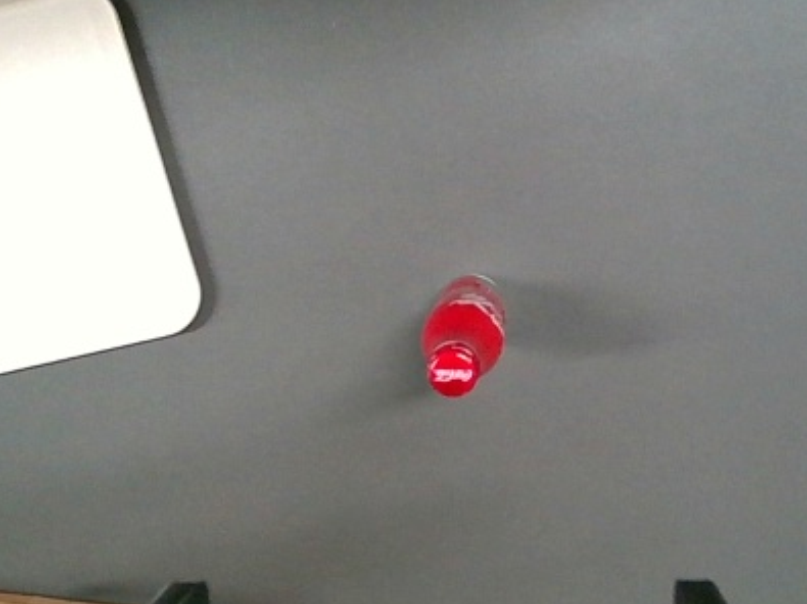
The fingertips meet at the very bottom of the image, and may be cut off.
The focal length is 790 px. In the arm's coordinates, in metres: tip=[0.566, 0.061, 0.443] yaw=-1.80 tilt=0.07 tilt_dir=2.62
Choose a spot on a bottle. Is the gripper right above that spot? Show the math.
Bottle: at (462, 339)
Spot straight below the gripper: (482, 293)
Offset right in the picture: about -0.011 m
Offset up in the picture: about -0.015 m
Picture right, in the arm's axes = (cos(yaw), sin(yaw)) = (cos(-1.80), sin(-1.80)) = (-0.227, -0.974)
Picture up, in the arm's axes = (-sin(yaw), cos(yaw)) = (0.974, -0.227)
Move = offset right * picture right + offset up * picture up = -0.011 * (-0.227, -0.974) + (-0.015) * (0.974, -0.227) = (-0.012, 0.014) m
New position = tip + move = (0.566, 0.061) + (-0.012, 0.014) = (0.554, 0.075) m
Length of the move = sqrt((-0.012)^2 + 0.014^2) = 0.018 m
Lined up (within 0.02 m)? 0.018 < 0.02, so yes
